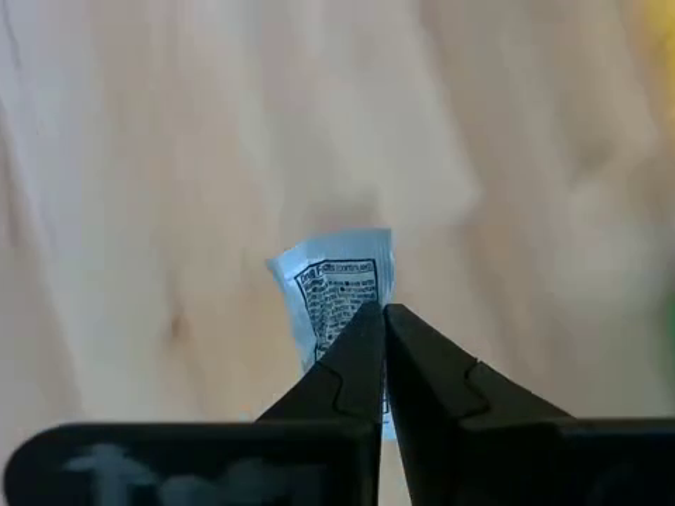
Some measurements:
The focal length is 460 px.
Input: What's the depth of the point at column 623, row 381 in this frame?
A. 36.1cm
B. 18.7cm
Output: B. 18.7cm
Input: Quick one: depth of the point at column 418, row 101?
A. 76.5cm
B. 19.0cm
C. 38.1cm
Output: B. 19.0cm
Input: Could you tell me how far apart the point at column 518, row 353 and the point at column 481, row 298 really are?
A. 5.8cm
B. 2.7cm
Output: B. 2.7cm
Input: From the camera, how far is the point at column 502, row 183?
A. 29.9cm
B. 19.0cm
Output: B. 19.0cm
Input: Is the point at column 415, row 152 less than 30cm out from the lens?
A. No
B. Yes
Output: B. Yes
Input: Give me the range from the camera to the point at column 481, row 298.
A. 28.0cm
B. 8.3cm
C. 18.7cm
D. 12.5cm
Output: C. 18.7cm
